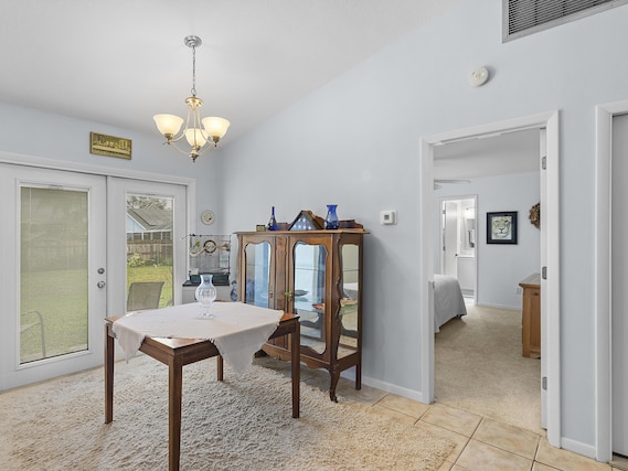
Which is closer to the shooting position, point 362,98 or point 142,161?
point 362,98

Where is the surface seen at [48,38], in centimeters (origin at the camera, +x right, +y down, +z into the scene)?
(-170, -126, 216)

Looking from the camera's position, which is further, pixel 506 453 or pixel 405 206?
pixel 405 206

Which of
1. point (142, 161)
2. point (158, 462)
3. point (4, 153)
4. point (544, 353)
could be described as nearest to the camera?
point (158, 462)

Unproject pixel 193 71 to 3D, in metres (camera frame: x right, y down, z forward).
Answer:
(-0.93, -1.27, 2.64)

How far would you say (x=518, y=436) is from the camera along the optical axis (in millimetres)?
2257

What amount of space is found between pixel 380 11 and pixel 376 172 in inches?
44.9

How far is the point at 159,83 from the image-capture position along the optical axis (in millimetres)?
2829

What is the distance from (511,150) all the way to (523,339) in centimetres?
237

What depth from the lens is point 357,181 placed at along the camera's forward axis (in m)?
3.04

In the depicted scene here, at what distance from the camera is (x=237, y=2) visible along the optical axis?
214cm

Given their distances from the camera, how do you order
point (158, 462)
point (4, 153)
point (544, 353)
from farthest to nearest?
point (4, 153)
point (544, 353)
point (158, 462)

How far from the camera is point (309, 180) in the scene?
3.40 meters

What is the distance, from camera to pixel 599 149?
2014mm

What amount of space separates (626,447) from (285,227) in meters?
2.80

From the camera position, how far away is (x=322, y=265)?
2.74m

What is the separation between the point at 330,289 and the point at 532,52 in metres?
2.04

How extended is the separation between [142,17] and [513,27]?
2349 millimetres

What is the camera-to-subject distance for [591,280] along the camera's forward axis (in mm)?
2067

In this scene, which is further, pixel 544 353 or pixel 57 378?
pixel 57 378

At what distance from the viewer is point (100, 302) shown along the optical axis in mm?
3367

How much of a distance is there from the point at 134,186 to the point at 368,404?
305 centimetres

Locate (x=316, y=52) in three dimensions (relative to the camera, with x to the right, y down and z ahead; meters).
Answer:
(0.01, -1.46, 2.77)
